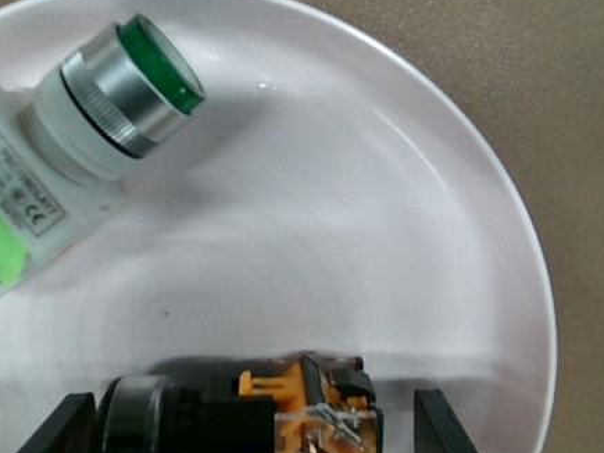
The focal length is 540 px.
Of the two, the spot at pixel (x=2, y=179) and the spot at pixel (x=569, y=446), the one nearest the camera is the spot at pixel (x=2, y=179).
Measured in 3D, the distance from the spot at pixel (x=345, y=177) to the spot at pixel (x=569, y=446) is 102 mm.
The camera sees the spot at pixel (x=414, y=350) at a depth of 147 mm.
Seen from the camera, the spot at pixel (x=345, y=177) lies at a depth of 136 mm.
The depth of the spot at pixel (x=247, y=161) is 136 mm.
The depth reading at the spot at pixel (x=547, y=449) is 157 mm.
